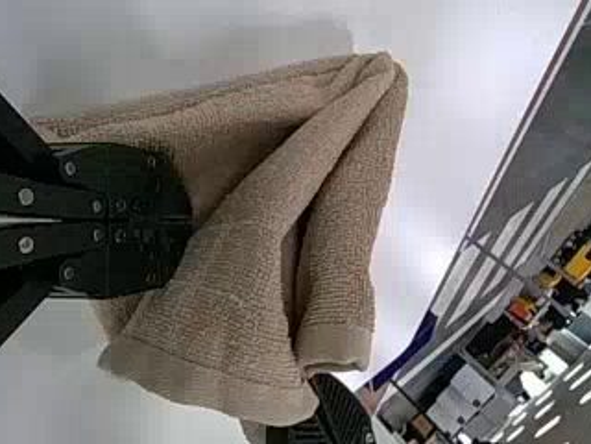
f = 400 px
- How far does the camera sit from the spot at 181,19? Answer in centimeters. Number only.
= 18.8
- The spot at 503,184 to the spot at 490,404, how far? Answer in centimeters. Number only.
= 690.8
- does the spot at 359,80 sit closer to the lens than the spot at 492,58 does
True or false?
= True.
- Given the spot at 479,39 and the spot at 503,184, return the one closer to the camera.
= spot at 479,39
- How far back from the lens is the spot at 490,404? Answer in centimeters. Number only.
= 836.7
- What distance is the spot at 532,389 from the camera at? Answer in centimeters. Number only.
= 873.6
- what is distance between the spot at 479,39 and the spot at 359,80
Answer in centimeters. Number only.
= 14.7
